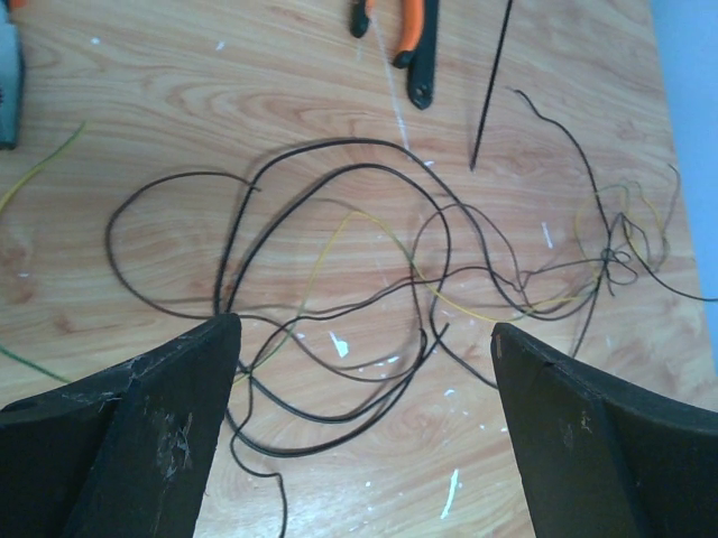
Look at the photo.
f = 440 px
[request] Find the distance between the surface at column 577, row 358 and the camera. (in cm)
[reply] That's 42.2 cm.
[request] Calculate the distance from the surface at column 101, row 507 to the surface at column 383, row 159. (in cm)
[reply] It's about 27.3 cm.
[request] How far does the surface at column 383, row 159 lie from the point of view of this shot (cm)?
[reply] 31.2 cm from the camera.
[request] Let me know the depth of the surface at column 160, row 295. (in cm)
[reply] 21.6 cm from the camera.
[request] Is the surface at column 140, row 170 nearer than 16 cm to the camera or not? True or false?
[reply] false
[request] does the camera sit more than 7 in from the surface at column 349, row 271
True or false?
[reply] true
